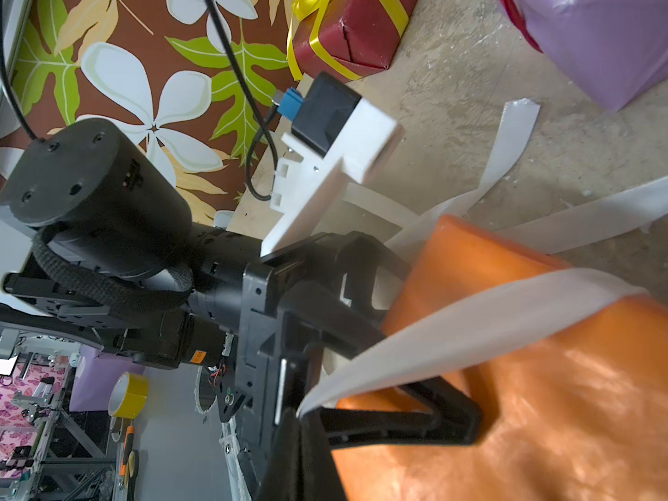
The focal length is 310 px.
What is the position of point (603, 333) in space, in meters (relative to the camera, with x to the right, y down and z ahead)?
(0.081, 0.024, 0.106)

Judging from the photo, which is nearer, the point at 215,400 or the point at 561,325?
the point at 561,325

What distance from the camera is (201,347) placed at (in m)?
0.41

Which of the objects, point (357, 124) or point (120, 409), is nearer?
point (357, 124)

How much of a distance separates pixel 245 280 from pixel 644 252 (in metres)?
0.19

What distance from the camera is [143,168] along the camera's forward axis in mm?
134

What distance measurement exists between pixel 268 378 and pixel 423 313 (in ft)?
0.25

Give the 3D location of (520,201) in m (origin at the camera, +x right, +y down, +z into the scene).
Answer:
(0.118, -0.029, 0.216)

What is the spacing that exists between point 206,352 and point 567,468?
1.322 feet

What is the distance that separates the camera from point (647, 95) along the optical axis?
0.18 meters

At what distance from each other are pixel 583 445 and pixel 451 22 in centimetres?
33.7

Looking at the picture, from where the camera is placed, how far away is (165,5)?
47.2 cm

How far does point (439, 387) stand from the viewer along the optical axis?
0.11 metres

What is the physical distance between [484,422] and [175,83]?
628 mm

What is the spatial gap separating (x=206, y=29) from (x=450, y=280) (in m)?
0.59

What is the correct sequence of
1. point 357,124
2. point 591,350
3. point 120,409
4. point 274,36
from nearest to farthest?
1. point 591,350
2. point 357,124
3. point 274,36
4. point 120,409

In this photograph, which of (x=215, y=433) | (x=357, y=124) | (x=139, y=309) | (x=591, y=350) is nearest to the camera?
(x=591, y=350)

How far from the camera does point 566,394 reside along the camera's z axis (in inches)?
4.24

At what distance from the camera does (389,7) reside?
33.9 cm

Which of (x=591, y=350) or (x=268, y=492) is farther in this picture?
(x=591, y=350)

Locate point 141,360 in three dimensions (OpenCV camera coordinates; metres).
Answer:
(-0.232, 0.123, 0.347)

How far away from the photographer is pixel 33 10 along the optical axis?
0.40 m

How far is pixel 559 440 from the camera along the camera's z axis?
0.347 feet
